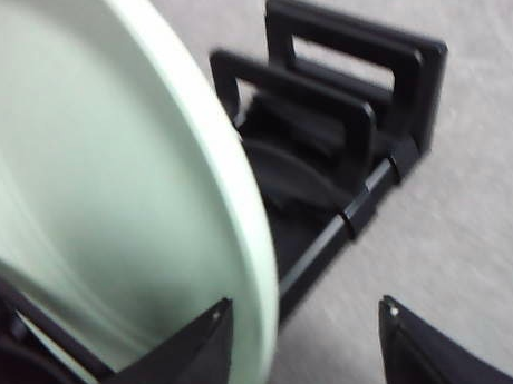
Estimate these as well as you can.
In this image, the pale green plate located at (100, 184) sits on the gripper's left.
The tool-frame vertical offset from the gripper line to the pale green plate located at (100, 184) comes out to 1.9 centimeters up.
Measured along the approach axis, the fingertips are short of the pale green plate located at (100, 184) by 5.5 centimeters.
